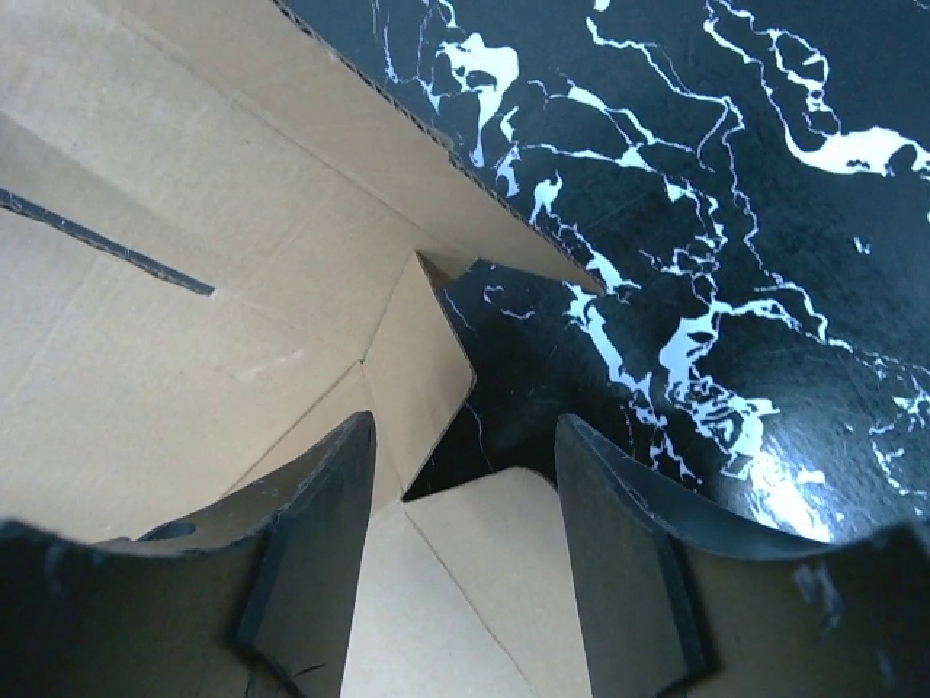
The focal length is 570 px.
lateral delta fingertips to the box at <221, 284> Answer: It's 7.8 cm left.
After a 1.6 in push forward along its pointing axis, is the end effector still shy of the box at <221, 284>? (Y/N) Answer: Y
